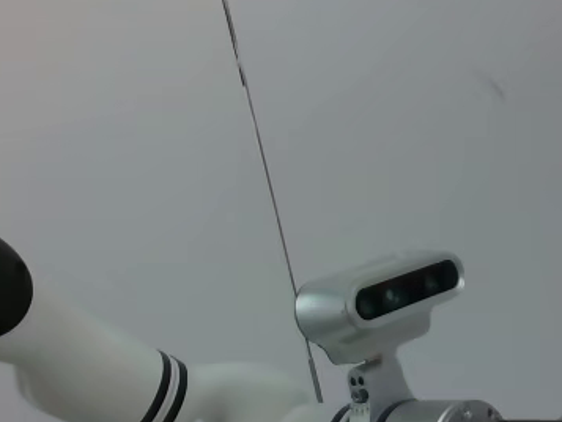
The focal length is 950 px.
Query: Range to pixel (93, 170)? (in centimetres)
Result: 88.2
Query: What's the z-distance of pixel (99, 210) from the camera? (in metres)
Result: 0.879
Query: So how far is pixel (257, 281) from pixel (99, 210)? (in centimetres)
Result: 15.6
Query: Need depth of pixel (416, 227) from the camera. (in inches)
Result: 35.8
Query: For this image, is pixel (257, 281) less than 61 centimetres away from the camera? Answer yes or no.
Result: No
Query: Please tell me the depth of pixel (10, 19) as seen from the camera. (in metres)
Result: 0.887
